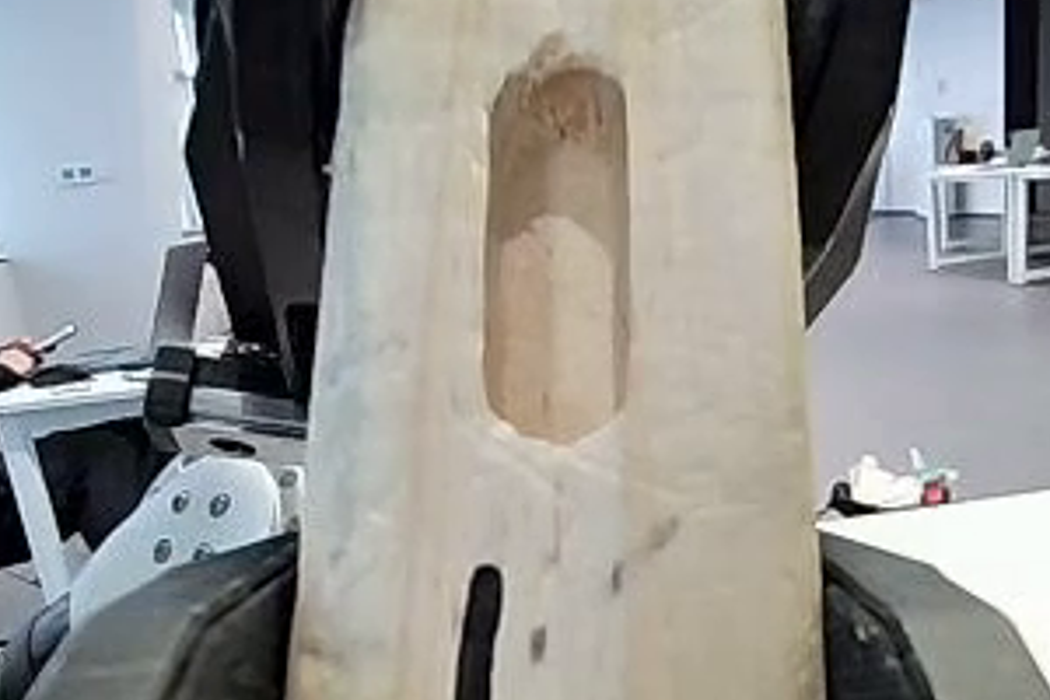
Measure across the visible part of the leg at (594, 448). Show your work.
Actual span ≈ 4.0 cm
Endpoints: (309, 448), (810, 448)
Span in the image = 810 - 309 = 501 px
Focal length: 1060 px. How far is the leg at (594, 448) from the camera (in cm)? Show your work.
Depth = focal length × actual span / span in the image = 1060 × 4.0 / 501 = 8.5 cm
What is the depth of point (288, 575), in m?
0.083
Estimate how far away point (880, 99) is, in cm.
10.0
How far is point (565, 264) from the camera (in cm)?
9.2
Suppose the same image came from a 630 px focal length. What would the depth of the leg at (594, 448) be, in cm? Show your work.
Depth = focal length × actual span / span in the image = 630 × 4.0 / 501 = 5.0 cm
